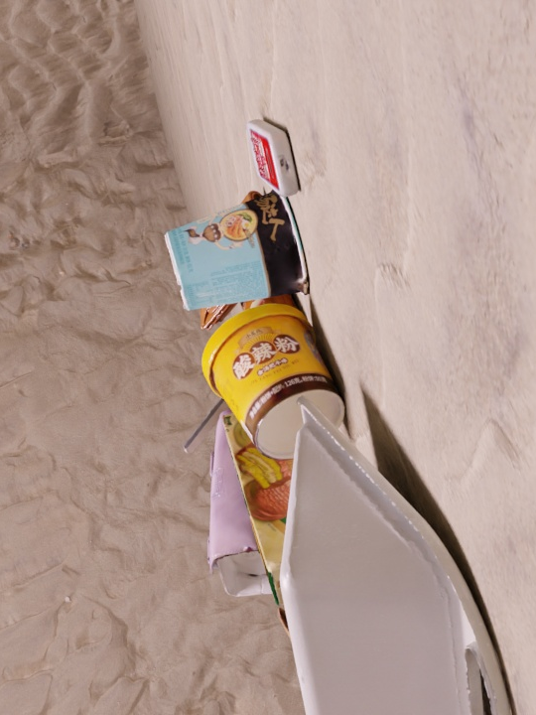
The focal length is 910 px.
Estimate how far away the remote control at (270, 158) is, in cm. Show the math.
Opposite edges: (264, 120), (282, 197)
True size across the line of sight: about 7.0 cm
Apparent size = sqrt((282 - 264)^2 + (197 - 120)^2) = 79 px
Depth = focal length * true size / apparent size = 910 * 7.0 / 79 = 80.6 cm
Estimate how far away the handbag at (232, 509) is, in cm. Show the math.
Opposite edges: (218, 420), (267, 594)
True size across the line of sight: about 22.2 cm
Apparent size = sqrt((267 - 218)^2 + (594 - 420)^2) = 181 px
Depth = focal length * true size / apparent size = 910 * 22.2 / 181 = 111.6 cm
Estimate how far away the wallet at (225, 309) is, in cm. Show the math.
Opposite edges: (261, 193), (209, 329)
True size across the line of sight: about 16.2 cm
Apparent size = sqrt((261 - 209)^2 + (329 - 193)^2) = 146 px
Depth = focal length * true size / apparent size = 910 * 16.2 / 146 = 101.0 cm
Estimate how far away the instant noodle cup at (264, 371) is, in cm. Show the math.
Opposite edges: (226, 320), (293, 455)
True size across the line of sight: about 14.7 cm
Apparent size = sqrt((293 - 226)^2 + (455 - 320)^2) = 151 px
Depth = focal length * true size / apparent size = 910 * 14.7 / 151 = 88.6 cm
